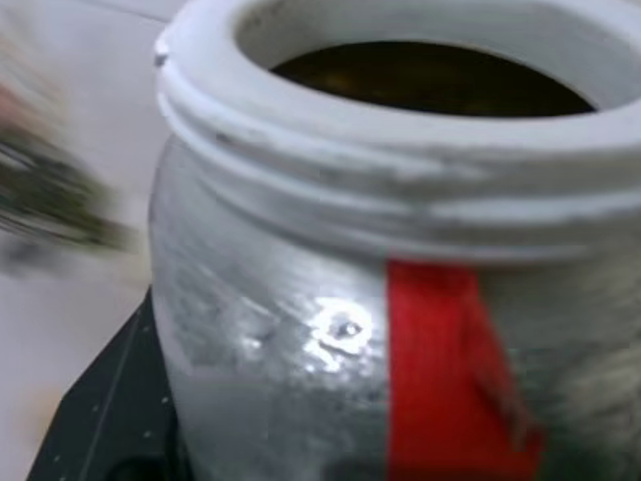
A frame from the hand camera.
### How far does the jar at 431,363 lie from the point of view of this shot in mm?
55mm

### Please tell me the depth of pixel 443,86 as seen from the camera. Report lengths in mm.
68mm

### What's the z-distance of pixel 511,37 from the camera in mm?
64mm

### Depth to pixel 244,464, please. Report lengths in mm.
58mm

### what is distance of pixel 123,383 to the camera
Report lengths in mm.
65mm

### Range to pixel 565,39 in mm?
63mm

### In the actual world, pixel 244,464 is how far from the jar at 431,363 in mm?
19mm

